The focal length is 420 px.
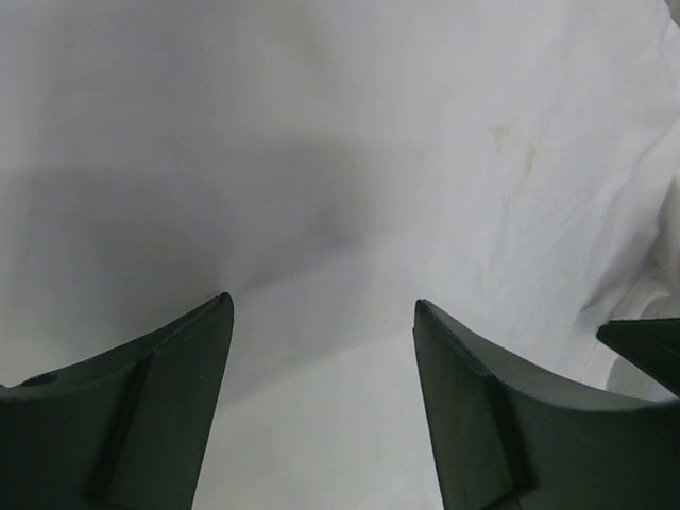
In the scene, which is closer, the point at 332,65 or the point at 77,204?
the point at 77,204

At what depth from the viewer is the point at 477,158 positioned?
0.21 meters

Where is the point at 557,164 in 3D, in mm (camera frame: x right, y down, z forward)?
(134, -57, 252)

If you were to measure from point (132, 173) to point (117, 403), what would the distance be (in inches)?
2.92

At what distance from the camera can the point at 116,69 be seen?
111 mm

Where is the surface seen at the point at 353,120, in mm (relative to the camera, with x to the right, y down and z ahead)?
(6, -53, 159)

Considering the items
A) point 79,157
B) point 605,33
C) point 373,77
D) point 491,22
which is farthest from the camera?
point 605,33

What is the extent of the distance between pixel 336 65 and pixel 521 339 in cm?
25.6

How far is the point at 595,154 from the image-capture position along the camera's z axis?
10.83 inches

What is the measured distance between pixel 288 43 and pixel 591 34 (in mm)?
184

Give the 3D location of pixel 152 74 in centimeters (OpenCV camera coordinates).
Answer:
(-5.3, -5.2, 11.6)

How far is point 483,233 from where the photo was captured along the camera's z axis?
236 mm

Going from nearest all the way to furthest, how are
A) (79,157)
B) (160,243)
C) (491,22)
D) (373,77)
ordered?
(79,157) < (160,243) < (373,77) < (491,22)

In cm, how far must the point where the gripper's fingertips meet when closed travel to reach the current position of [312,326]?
4.1

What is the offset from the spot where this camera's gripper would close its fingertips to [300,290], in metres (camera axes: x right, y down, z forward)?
(-0.010, -0.004, 0.027)

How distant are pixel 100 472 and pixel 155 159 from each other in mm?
88

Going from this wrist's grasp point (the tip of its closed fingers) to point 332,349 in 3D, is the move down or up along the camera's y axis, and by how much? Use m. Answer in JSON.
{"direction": "down", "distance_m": 0.026}

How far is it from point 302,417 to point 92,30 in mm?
177

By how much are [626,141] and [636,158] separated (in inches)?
1.23

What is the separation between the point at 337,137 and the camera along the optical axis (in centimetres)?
15.8

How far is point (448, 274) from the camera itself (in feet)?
0.76

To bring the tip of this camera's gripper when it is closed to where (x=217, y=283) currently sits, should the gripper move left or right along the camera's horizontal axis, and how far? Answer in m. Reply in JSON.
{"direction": "left", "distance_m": 0.039}

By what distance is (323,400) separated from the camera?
0.21 m

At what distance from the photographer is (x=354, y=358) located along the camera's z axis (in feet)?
0.70

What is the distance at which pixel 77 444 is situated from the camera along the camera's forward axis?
0.207ft

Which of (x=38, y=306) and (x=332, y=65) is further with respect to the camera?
(x=332, y=65)

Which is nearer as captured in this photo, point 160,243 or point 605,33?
point 160,243
